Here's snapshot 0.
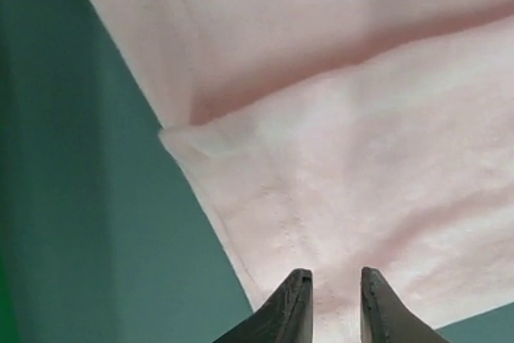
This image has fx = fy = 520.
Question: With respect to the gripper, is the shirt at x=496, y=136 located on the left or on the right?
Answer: right

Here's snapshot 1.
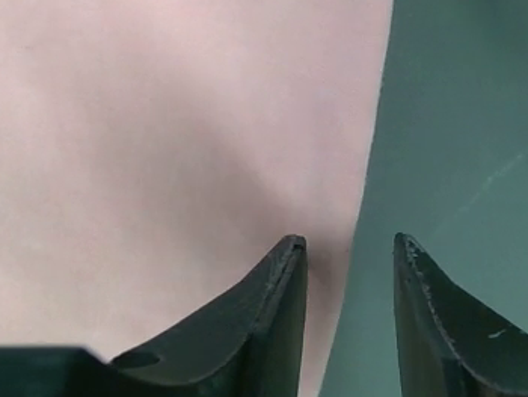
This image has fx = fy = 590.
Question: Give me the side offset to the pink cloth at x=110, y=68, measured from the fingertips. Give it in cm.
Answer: left: 6.0 cm

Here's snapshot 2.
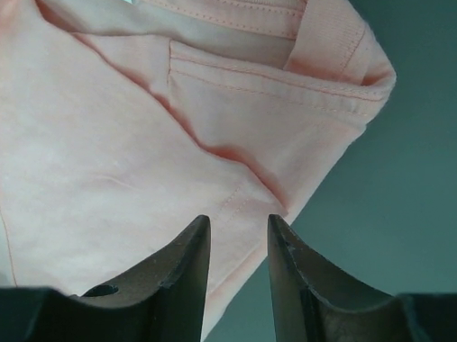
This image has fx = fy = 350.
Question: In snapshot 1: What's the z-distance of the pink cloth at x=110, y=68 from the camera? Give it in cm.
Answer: about 14.7 cm

